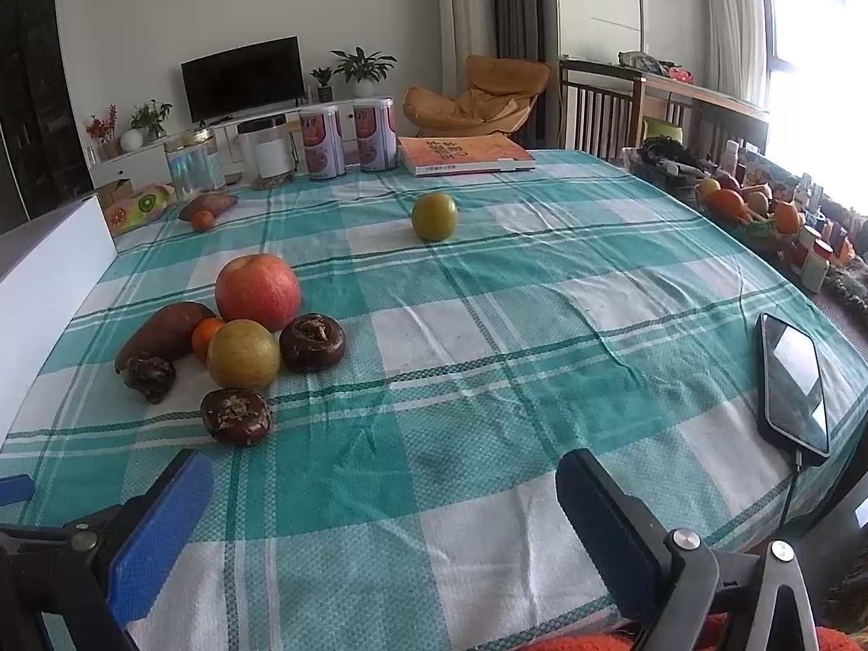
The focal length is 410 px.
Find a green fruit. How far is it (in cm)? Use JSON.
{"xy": [435, 215], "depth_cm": 39.0}
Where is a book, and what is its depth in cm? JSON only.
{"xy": [465, 153], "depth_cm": 60.0}
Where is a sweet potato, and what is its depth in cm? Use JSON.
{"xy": [166, 332], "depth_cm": 28.0}
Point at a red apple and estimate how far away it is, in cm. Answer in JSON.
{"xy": [259, 288], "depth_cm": 28.4}
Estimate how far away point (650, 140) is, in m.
0.733
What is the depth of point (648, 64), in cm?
156.8
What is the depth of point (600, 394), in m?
0.233
